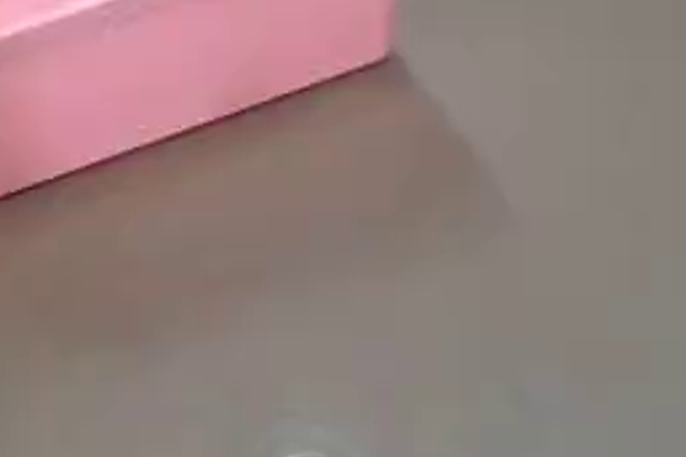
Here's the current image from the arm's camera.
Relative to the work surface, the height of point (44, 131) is 0.039 m.
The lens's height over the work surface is 0.368 m.
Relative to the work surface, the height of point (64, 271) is 0.000 m.
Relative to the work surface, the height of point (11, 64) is 0.086 m.
